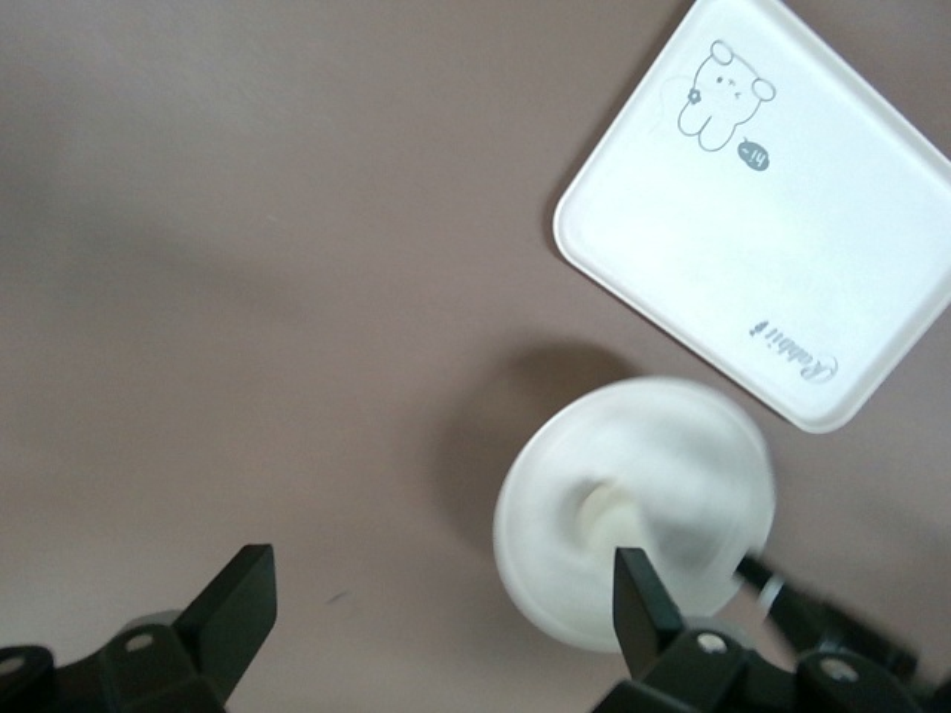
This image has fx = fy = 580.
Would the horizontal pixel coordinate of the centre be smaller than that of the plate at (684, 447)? yes
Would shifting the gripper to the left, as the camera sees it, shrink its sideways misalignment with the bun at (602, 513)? no
